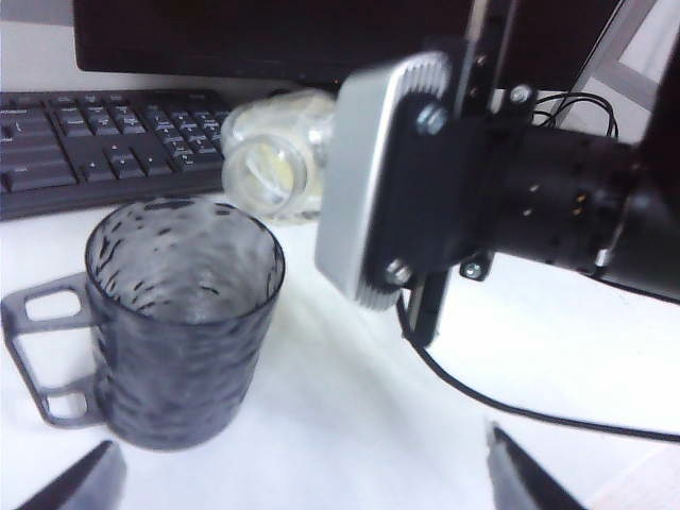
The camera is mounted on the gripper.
Pixel (532, 78) is how far from pixel (661, 427)? Measure in centimetres. Digits only. 38.3
Pixel (655, 81) is how far from pixel (591, 309)? Measure in centimetres. Digits only. 45.2
Pixel (376, 403) is how far from pixel (516, 375)? Measure in centimetres. Digits only. 11.1
